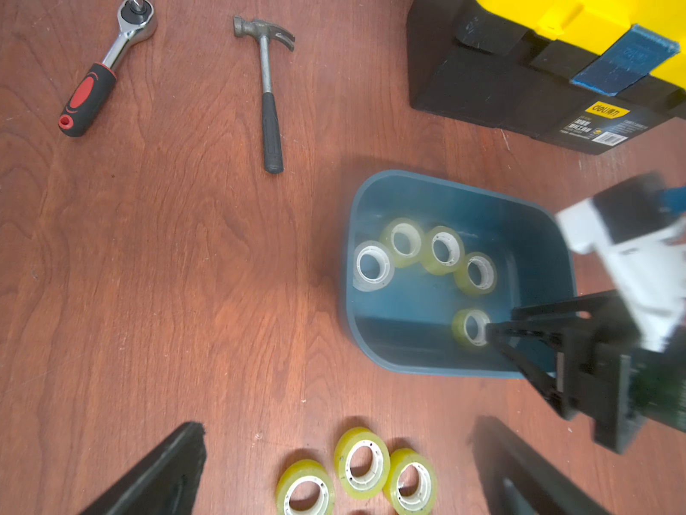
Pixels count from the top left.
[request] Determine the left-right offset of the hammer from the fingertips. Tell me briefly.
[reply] About 8.6 centimeters left, I think.
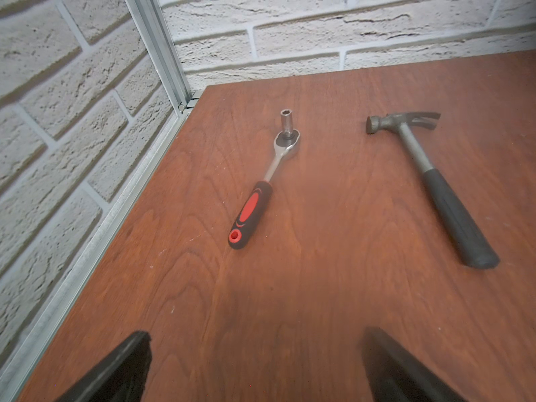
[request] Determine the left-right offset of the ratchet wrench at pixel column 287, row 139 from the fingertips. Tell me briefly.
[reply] About 3.2 centimeters right, I think.
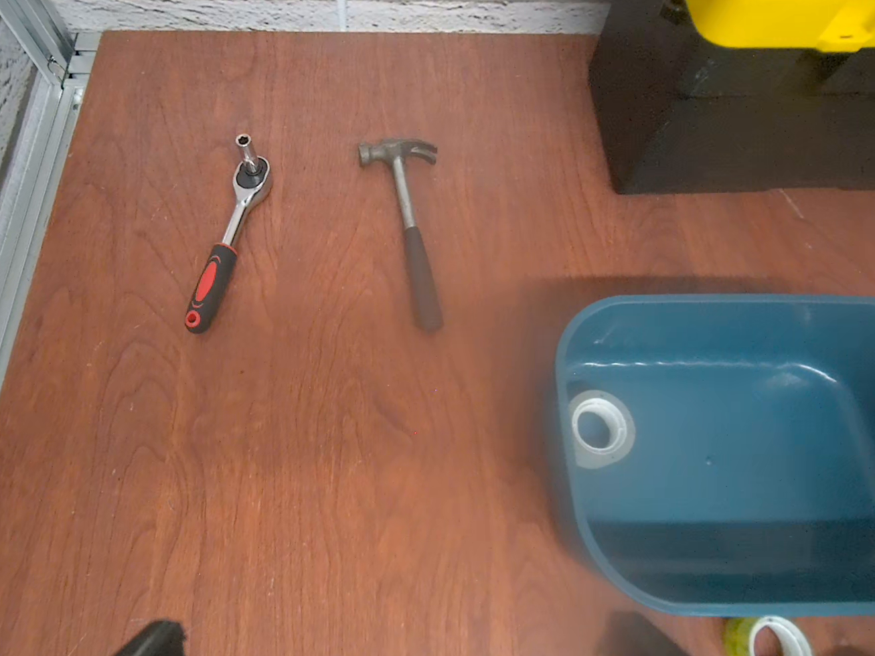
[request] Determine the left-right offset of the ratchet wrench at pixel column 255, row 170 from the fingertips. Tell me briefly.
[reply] About 11.9 centimeters left, I think.
